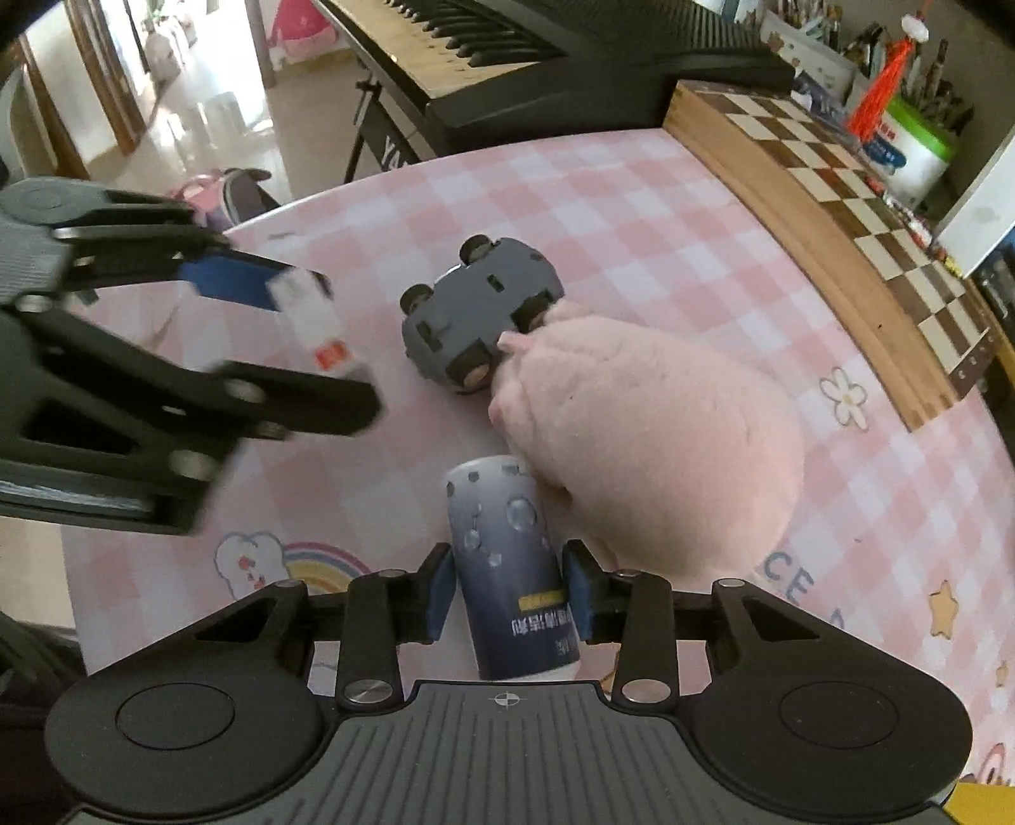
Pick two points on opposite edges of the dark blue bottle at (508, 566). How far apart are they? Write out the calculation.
True size ≈ 2.8 cm
Opposite edges: (458, 578), (557, 555)
Size in pixels = √((557 - 458)² + (578 - 555)²) = 102 px
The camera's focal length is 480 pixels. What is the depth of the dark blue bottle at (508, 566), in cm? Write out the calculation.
Distance = focal length · true size / size in pixels = 480 · 2.8 / 102 = 13.2 cm
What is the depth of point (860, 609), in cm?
17.0
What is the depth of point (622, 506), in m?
0.13
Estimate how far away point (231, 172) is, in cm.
68.4
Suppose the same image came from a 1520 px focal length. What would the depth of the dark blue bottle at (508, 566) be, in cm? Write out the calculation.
Distance = focal length · true size / size in pixels = 1520 · 2.8 / 102 = 41.7 cm
